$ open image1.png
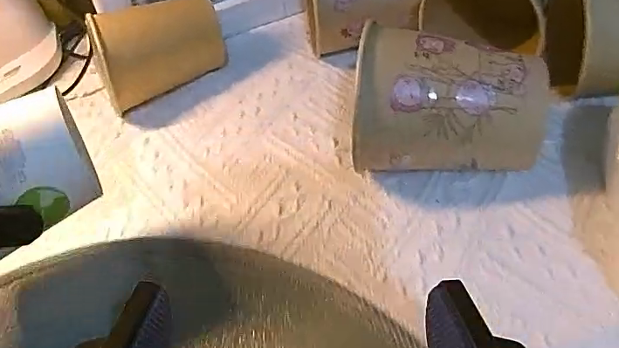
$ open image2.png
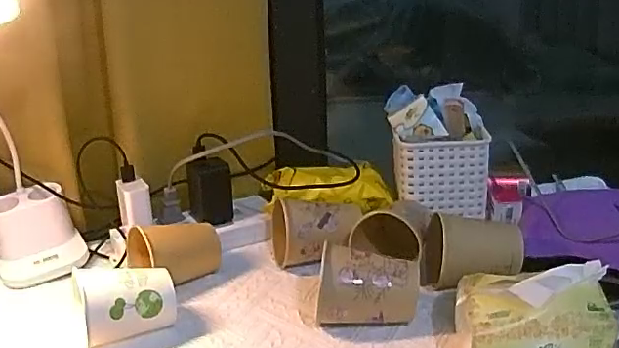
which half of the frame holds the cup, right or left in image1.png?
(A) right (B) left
A

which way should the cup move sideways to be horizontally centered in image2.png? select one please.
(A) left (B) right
B

